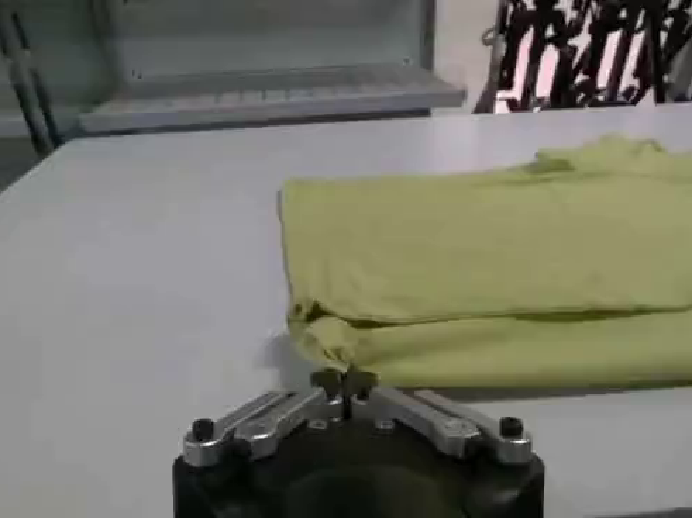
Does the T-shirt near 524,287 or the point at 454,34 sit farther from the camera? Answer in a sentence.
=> Ranking the T-shirt near 524,287 and the point at 454,34 by depth, the farther comes out as the point at 454,34.
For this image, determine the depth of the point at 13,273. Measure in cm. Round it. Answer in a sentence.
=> The depth of the point at 13,273 is 34 cm.
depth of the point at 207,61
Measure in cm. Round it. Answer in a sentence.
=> Looking through the camera, the point at 207,61 is about 134 cm away.
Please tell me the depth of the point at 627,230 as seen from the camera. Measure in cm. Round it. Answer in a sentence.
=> The estimated depth of the point at 627,230 from the camera is 39 cm.
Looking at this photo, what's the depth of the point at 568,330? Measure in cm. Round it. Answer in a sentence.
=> The distance from the camera to the point at 568,330 is 28 cm.
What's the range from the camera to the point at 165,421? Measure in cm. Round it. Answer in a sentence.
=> By my estimate, the point at 165,421 is 22 cm from the camera.
